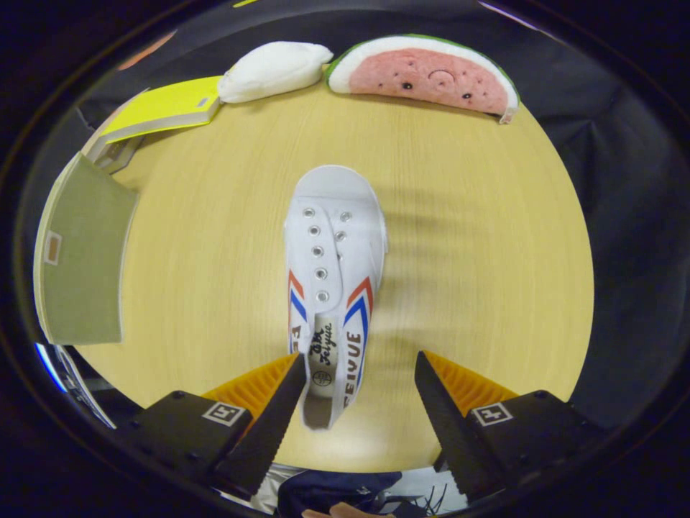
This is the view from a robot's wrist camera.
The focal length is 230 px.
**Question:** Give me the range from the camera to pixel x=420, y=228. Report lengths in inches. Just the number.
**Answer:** 8.8

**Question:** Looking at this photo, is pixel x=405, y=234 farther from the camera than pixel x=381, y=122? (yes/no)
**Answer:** no

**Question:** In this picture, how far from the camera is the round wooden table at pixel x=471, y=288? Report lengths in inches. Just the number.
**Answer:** 8.3

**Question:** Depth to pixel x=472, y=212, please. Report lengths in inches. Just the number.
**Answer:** 9.0

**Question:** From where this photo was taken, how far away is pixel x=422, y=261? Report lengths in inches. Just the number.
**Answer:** 8.5

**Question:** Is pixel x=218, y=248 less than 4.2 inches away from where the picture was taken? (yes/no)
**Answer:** no

